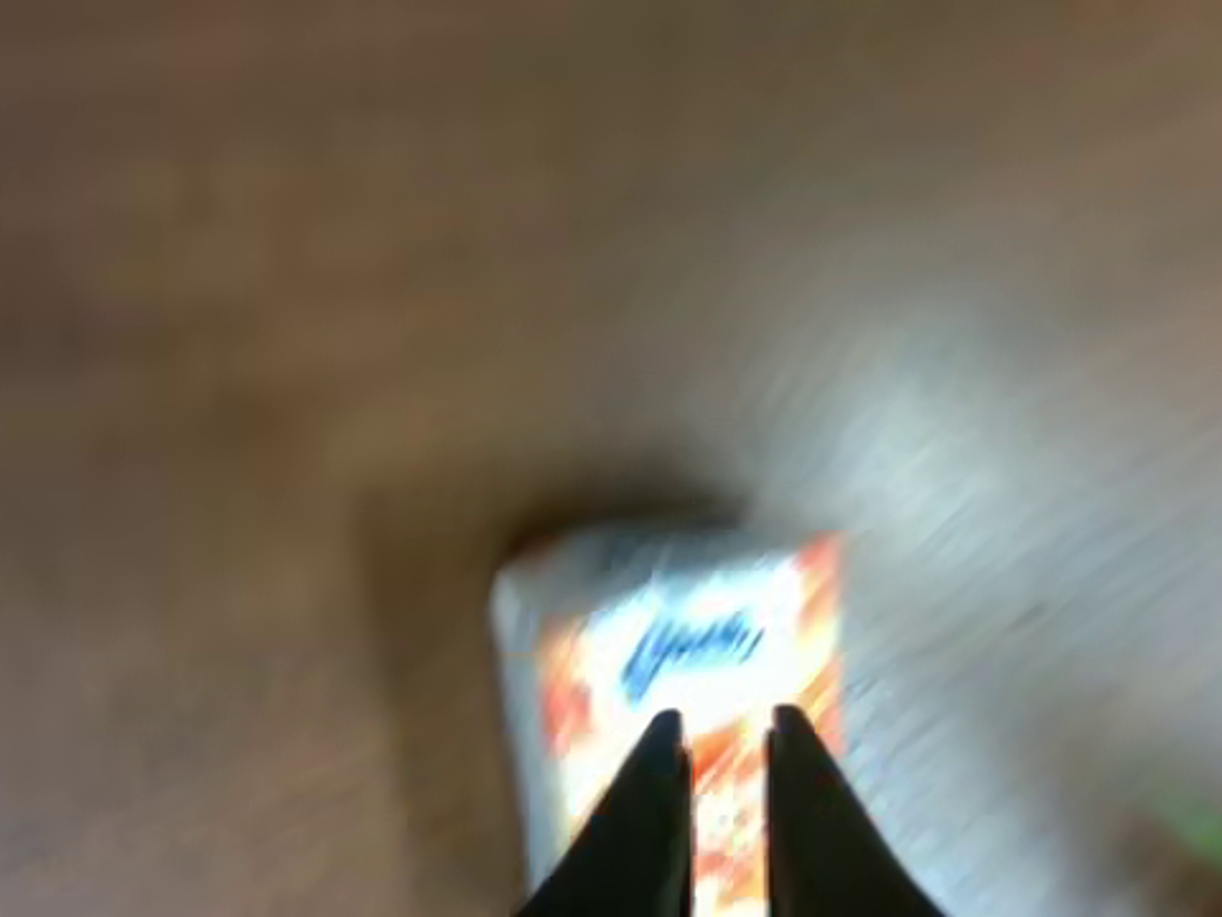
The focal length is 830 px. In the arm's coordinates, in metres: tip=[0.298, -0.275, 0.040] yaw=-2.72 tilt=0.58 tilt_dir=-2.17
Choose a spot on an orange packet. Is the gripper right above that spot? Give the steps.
Orange packet: at (660, 632)
Where the gripper would land: (635, 663)
Offset right in the picture ≈ 0.004 m
Offset up in the picture ≈ 0.004 m
Picture right, in the arm's axes = (cos(yaw), sin(yaw)) = (cos(-2.72), sin(-2.72)) = (-0.912, -0.409)
Picture up, in the arm's axes = (-sin(yaw), cos(yaw)) = (0.409, -0.912)
Move = offset right × picture right + offset up × picture up = 0.004 × (-0.912, -0.409) + 0.004 × (0.409, -0.912) = (-0.002, -0.005) m
Goal = tip + move = (0.298, -0.275) + (-0.002, -0.005) = (0.296, -0.280) m
Distance to move = √((-0.002)² + (-0.005)²) = 0.005 m
Lined up (within 0.02 m)? 0.005 < 0.02, so yes
